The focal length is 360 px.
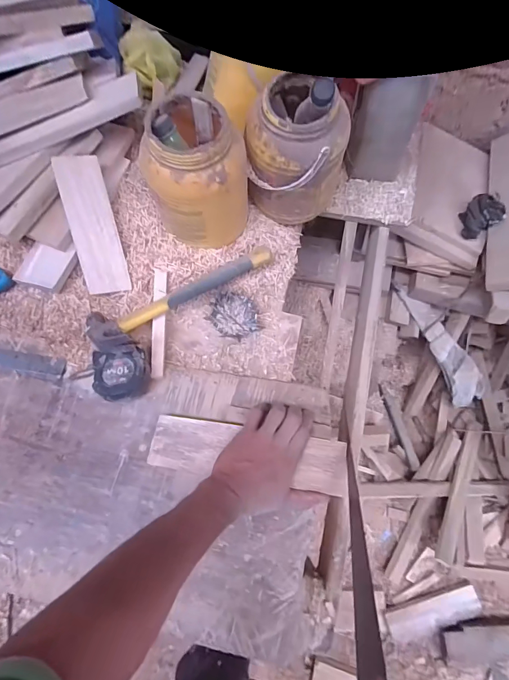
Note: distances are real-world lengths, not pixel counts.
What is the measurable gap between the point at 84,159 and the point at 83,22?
0.805ft

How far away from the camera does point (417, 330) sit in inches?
39.09

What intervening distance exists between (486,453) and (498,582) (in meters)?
0.345

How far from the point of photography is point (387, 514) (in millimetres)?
1040

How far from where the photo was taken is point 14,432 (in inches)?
21.90

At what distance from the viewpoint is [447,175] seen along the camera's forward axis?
0.888 meters

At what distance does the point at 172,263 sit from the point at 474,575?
1145 millimetres

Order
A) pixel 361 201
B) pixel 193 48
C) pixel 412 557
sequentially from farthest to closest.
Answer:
pixel 412 557
pixel 193 48
pixel 361 201

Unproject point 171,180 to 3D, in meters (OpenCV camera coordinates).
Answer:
(-0.117, -0.226, 0.516)

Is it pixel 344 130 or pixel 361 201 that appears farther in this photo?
pixel 361 201

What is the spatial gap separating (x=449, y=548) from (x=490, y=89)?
1.114 metres

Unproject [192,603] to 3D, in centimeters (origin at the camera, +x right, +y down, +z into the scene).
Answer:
(-8.3, 35.0, 48.5)

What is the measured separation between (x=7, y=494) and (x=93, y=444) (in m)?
0.134

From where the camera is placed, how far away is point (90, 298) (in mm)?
644

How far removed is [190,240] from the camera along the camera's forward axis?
63.4 centimetres

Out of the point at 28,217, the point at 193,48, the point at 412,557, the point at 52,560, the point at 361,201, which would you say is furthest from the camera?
the point at 412,557

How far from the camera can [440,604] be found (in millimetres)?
993

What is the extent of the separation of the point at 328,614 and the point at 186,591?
0.675 ft

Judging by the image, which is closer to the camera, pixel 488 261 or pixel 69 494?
pixel 69 494

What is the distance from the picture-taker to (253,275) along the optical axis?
666mm

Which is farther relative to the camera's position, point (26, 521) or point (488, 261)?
point (488, 261)

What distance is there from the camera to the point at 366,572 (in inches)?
14.81

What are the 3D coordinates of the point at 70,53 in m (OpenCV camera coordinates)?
(-0.294, -0.457, 0.584)
